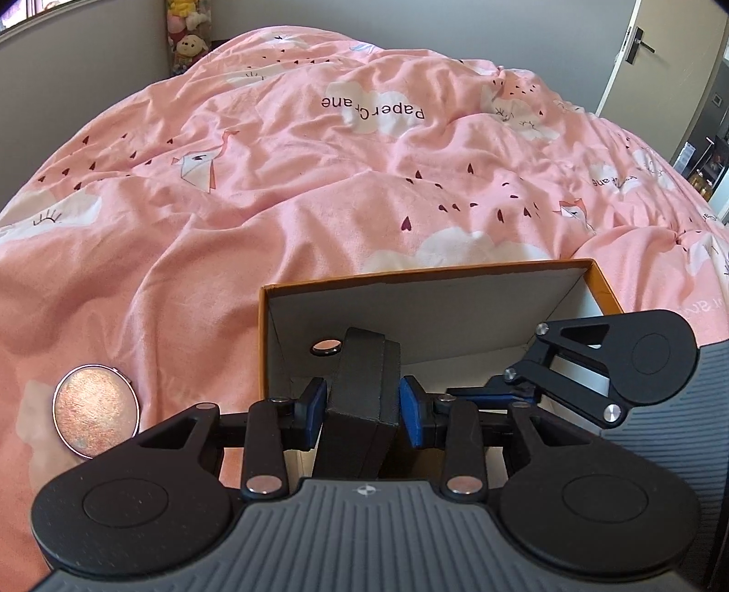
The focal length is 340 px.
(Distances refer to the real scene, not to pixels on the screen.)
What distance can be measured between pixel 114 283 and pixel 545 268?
1.089 ft

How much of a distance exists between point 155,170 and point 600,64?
2223 mm

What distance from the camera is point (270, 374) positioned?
0.490 feet

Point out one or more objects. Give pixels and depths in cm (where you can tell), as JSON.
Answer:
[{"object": "round pink compact", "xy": [94, 411], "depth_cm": 17.7}, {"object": "door", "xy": [639, 53]}, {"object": "orange cardboard box", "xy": [433, 275], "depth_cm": 18.5}, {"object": "dark grey flat case", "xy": [364, 401], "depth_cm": 13.8}]

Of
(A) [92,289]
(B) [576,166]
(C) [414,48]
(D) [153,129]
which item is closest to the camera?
(A) [92,289]

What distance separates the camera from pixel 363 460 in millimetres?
130

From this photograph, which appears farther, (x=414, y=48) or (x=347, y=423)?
(x=414, y=48)

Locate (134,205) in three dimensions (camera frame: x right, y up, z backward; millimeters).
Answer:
(-224, 90, -271)

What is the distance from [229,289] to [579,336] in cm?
23.6

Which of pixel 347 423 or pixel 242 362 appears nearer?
pixel 347 423

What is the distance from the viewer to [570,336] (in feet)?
0.470

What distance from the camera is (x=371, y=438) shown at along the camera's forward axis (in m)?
0.128

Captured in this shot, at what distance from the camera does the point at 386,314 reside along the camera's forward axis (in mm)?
206

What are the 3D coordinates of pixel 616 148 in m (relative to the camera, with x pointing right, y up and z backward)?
(0.696, 0.416, -0.690)

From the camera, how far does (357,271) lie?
0.289m

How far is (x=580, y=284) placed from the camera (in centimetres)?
21.8

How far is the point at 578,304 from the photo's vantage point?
0.220 metres

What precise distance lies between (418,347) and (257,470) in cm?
19.9
